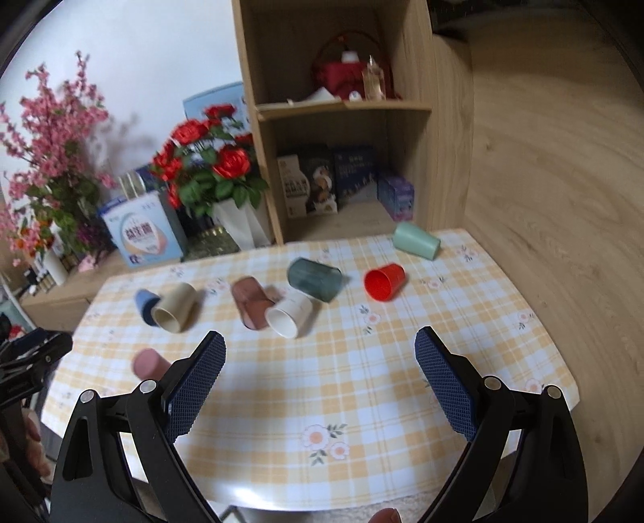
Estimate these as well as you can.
If x were measured leftward from the right edge, which of the red cup at (148,364) and the image centre would have the higher x, the object or the centre?
Options: the centre | the object
the object
To slide the white cup at (289,313) toward the red cup at (148,364), which way do I push it, left or right, from the camera's view?
Options: left | right
left
Suppose the robot is aiming for the grey-green cup at (410,238) but is positioned above the white cup at (289,313) by mistake. To fix this, should it move right or left?
Options: right | left
right
If the rule is 'grab the red cup at (148,364) unless it is closer to the camera than the grey-green cup at (410,238)', should the red cup at (148,364) be grabbed?
Options: yes | no
no
